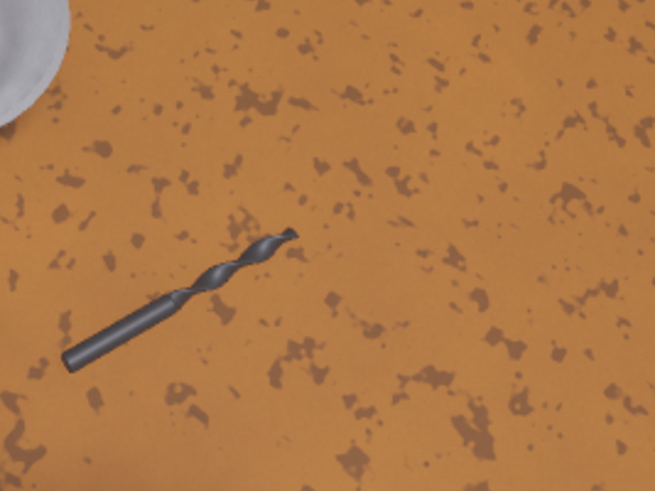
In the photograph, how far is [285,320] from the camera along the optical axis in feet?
1.15

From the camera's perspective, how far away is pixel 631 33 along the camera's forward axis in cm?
42.6

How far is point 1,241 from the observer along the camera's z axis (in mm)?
335

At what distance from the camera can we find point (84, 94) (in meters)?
0.36

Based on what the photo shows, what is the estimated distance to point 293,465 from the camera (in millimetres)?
335

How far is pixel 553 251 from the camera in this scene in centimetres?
38.4

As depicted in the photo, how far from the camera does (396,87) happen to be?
1.284 ft

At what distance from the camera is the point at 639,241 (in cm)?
39.4
